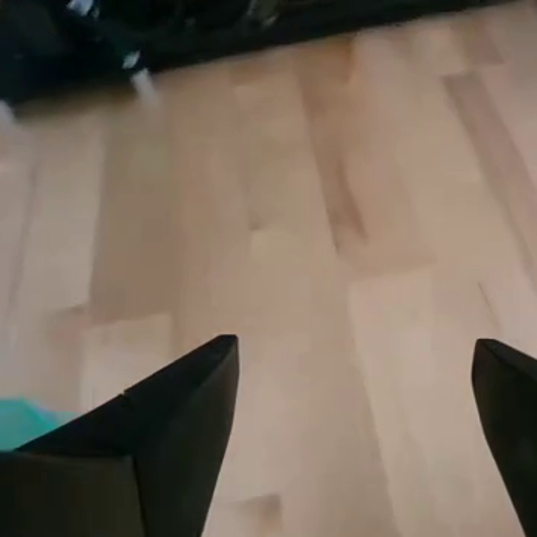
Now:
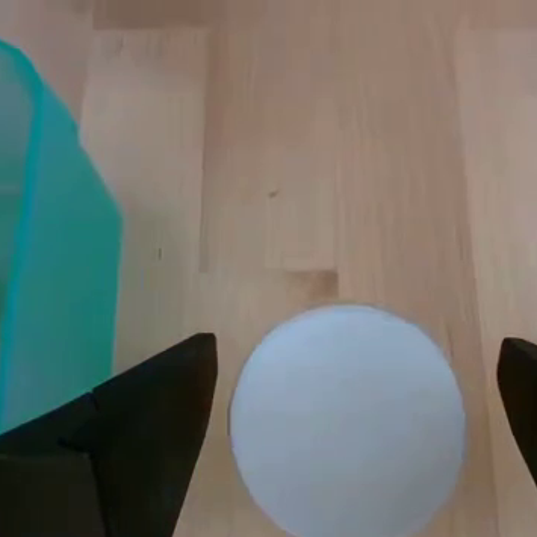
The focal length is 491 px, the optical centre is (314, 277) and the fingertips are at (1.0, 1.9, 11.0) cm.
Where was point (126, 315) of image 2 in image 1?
out of view
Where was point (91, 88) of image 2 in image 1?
[87, 371]
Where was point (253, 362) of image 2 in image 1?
out of view
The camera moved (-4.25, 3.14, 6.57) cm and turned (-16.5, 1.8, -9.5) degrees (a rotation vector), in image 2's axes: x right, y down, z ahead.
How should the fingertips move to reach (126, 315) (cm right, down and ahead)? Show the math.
In image 1: out of view, so can't triangulate
Depth by eye ≈ 17.3 cm
Right of the camera = (x − centre x) × depth ÷ focal length = (126 − 314) × 17.3 ÷ 491 = -6.6 cm
Down from the camera = (y − centre y) × depth ÷ focal length = (315 − 277) × 17.3 ÷ 491 = 1.3 cm
Offset = (right, down, depth) − fingertips = (-6.6, 1.3, 17.3) − (1.0, 1.9, 11.0) = (-7.6, -0.6, 6.3) cm
Between the fingers? no
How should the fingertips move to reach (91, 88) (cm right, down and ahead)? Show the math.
In image 1: (87, 371)
Lens distortion: small
Without the rotation = (87, 371) rotated by (16.5, -1.8, 9.5) degrees = (68, 189)
Parallax in y = 189 − 88 = 101 px
Pixels from centre = 189 − 277 = -88 px
Depth = (focal length × move down − pixels from centre × move ahead) ÷ parallax = (491 × 3.14 − (-88) × 6.57) ÷ 101 = (1541.74 − (-578.16)) ÷ 101 = 2119.9 ÷ 101 = 21.0 cm
Right of the camera = (x − centre x) × depth ÷ focal length = (91 − 314) × 21.0 ÷ 491 = -9.5 cm
Down from the camera = (y − centre y) × depth ÷ focal length = (88 − 277) × 21.0 ÷ 491 = -8.1 cm
Offset = (right, down, depth) − fingertips = (-9.5, -8.1, 21.0) − (1.0, 1.9, 11.0) = (-10.5, -10.0, 10.0) cm
Between the fingers? no
